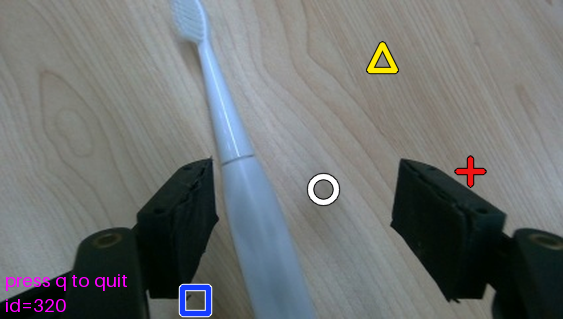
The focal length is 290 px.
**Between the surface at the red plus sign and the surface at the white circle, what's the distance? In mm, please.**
Roughly 86 mm.

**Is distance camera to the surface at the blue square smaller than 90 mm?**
no

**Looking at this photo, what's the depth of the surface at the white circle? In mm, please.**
About 146 mm from the camera.

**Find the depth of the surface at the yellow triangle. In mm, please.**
Close to 160 mm.

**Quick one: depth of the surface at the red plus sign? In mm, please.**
Around 160 mm.

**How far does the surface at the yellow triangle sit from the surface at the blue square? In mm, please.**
approx 157 mm

